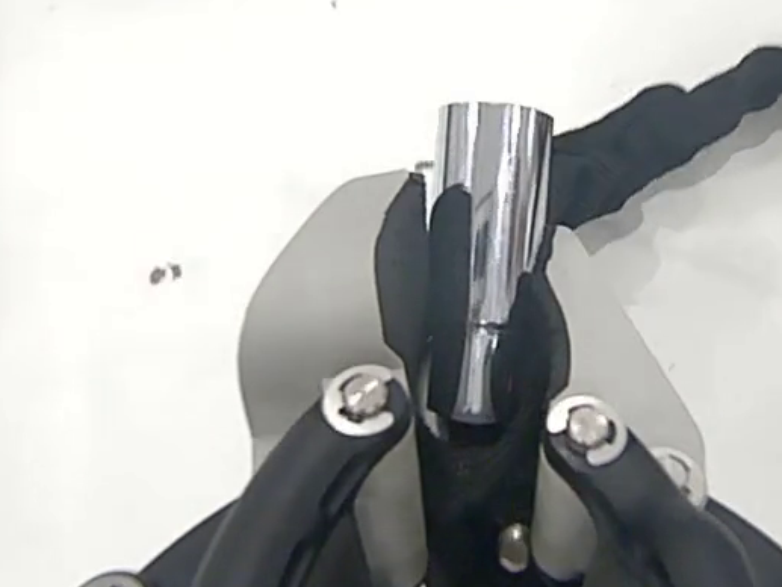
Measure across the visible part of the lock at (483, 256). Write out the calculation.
Actual size ≈ 5.3 cm
Edges: (471, 422), (496, 102)
Apparent size = sqrt((496 - 471)^2 + (422 - 102)^2) = 321 px
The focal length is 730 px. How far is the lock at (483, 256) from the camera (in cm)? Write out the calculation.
Depth = focal length * actual size / apparent size = 730 * 5.3 / 321 = 12.1 cm
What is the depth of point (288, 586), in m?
0.073
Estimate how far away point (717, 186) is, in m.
0.187
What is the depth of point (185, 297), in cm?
19.6
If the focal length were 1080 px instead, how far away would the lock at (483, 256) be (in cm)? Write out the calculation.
Depth = focal length * actual size / apparent size = 1080 * 5.3 / 321 = 17.8 cm
